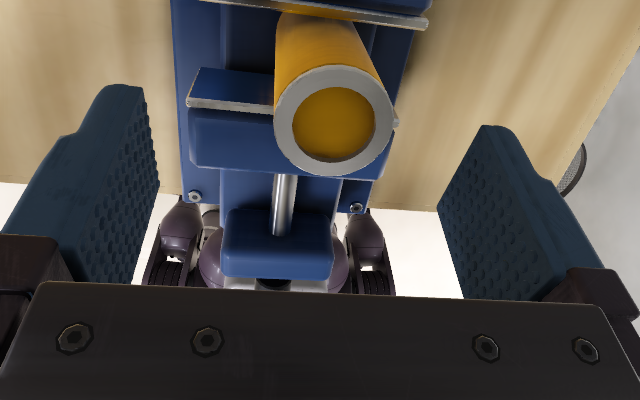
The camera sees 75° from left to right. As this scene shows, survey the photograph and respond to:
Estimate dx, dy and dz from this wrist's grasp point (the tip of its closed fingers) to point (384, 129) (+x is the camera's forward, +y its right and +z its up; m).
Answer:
(0.010, 0.024, 0.010)

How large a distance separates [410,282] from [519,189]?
5.303ft

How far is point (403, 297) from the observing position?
0.07 metres

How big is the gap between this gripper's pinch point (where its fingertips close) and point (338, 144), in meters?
0.02

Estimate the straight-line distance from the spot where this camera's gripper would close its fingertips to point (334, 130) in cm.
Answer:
1.7

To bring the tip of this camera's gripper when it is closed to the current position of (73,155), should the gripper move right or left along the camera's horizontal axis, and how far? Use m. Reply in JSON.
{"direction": "left", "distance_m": 0.050}

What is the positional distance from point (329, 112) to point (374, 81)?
0.71 inches

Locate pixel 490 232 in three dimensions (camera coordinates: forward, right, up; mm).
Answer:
(115, 47, -9)

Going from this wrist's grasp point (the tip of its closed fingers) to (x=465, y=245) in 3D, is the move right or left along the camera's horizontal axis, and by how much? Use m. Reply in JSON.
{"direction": "right", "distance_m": 0.046}

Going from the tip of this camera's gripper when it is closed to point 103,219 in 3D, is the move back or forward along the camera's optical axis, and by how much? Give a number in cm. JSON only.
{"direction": "back", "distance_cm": 4.4}

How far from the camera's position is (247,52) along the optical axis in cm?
22.0

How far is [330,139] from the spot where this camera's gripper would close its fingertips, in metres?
0.02

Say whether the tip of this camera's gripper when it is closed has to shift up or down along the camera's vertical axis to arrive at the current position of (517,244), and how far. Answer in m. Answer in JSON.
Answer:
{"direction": "down", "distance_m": 0.024}

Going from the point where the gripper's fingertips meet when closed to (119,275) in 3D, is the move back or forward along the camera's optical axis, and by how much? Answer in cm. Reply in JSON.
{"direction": "back", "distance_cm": 2.9}

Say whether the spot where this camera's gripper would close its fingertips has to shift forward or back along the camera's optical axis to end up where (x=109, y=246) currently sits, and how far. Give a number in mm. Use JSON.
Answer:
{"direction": "back", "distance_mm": 38}

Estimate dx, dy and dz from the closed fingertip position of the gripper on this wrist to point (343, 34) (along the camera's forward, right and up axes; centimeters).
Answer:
(2.6, 1.1, 4.8)

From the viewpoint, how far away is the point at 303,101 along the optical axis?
0.14 meters

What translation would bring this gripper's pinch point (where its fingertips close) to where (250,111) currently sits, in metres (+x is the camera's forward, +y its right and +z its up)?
(0.062, -0.030, 0.027)

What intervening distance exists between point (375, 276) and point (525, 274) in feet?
2.62

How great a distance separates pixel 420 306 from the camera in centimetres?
7.0
